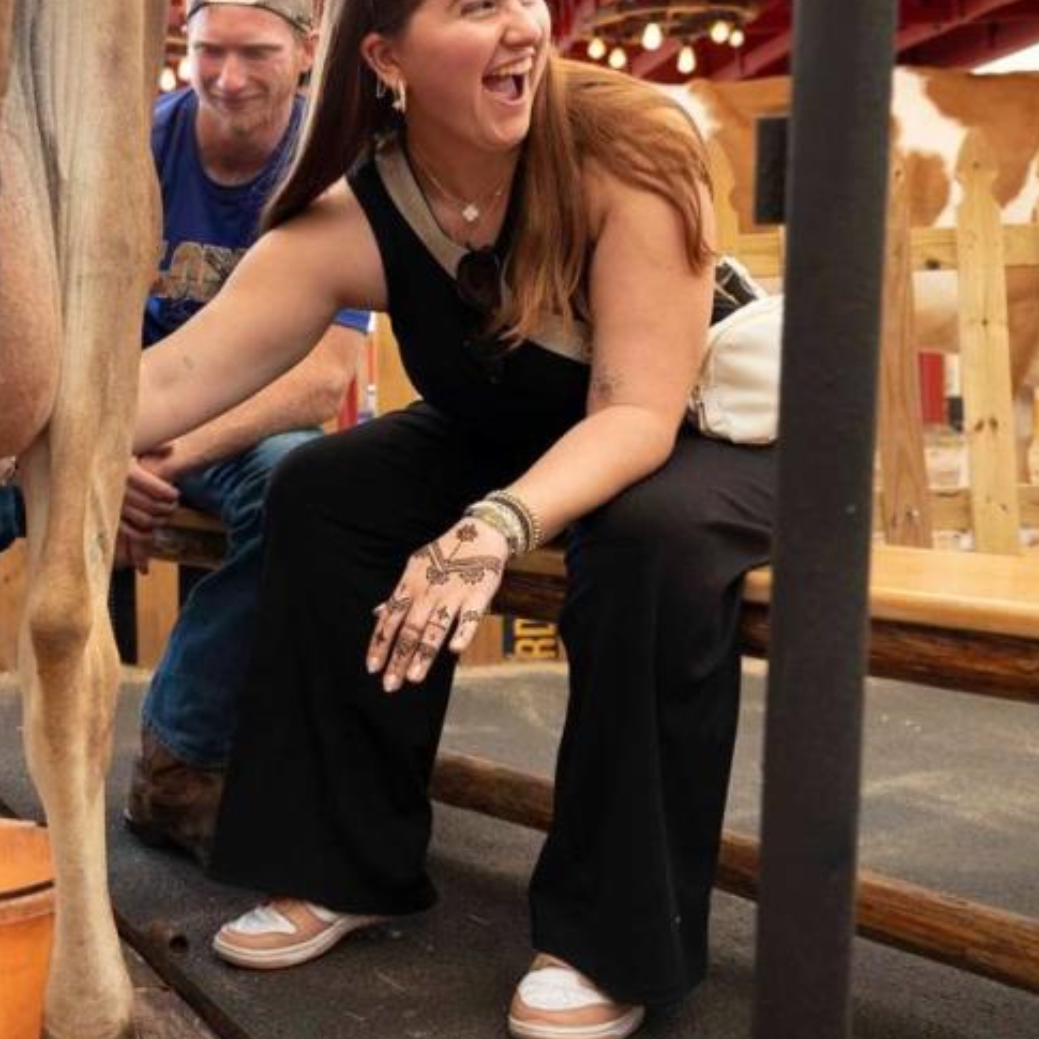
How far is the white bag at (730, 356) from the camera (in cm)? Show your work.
Opposite edges: (750, 284), (742, 445)
Physical span ≈ 22.7 cm
Apparent span = √((750 - 742)² + (445 - 284)²) = 161 px
Focal length ≈ 1660 px
Distance from the camera = focal length · physical span / apparent span = 1660 · 22.7 / 161 = 234.0 cm
